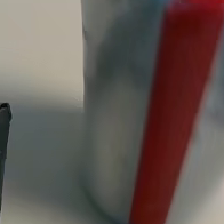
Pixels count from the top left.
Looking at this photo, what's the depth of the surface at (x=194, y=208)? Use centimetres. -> 14.8
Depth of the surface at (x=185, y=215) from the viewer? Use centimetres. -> 14.9
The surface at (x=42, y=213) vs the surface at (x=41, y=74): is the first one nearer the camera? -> Yep
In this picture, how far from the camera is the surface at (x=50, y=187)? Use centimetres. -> 15.8
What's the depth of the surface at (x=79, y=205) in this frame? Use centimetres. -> 15.5
